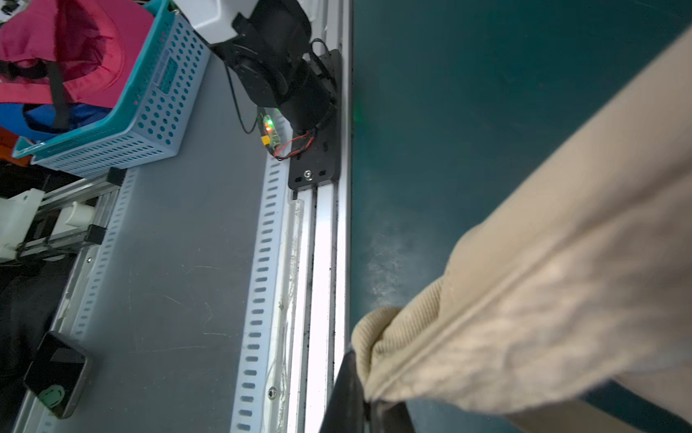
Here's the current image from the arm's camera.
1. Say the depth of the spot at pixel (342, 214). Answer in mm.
313 mm
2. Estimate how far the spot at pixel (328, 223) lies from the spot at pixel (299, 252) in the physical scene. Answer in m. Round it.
0.05 m
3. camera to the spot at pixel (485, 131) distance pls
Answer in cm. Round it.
27 cm
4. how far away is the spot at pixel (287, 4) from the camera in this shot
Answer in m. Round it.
0.24 m
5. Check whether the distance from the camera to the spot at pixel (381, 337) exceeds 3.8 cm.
yes
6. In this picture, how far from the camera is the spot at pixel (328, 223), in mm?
318 mm
